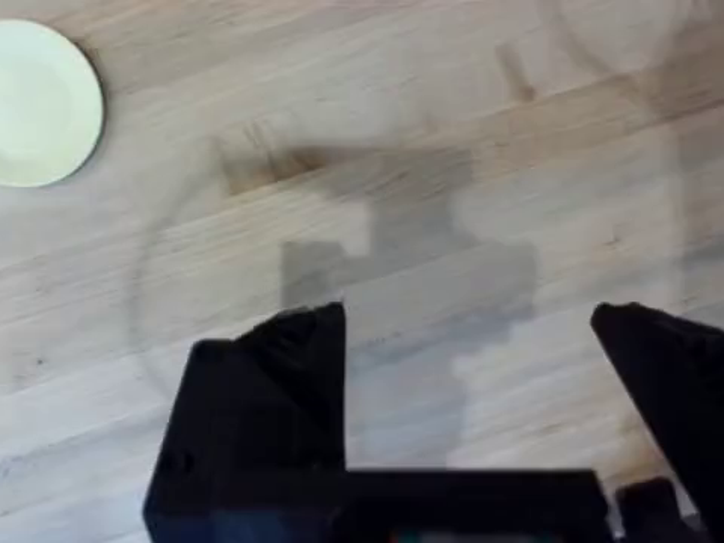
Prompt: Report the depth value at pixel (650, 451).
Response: 17.6 in.

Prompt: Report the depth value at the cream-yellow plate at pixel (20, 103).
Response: 15.2 in.

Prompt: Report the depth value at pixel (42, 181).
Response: 15.4 in.

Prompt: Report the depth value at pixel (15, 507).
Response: 16.5 in.

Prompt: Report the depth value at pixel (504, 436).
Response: 17.3 in.

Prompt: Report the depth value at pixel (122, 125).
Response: 15.5 in.

